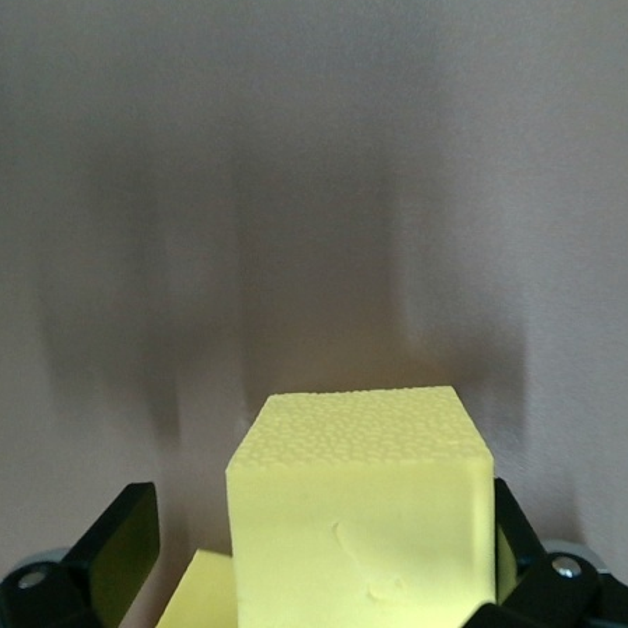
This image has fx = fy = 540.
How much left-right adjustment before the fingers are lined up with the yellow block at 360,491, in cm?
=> Close to 1.2 cm right.
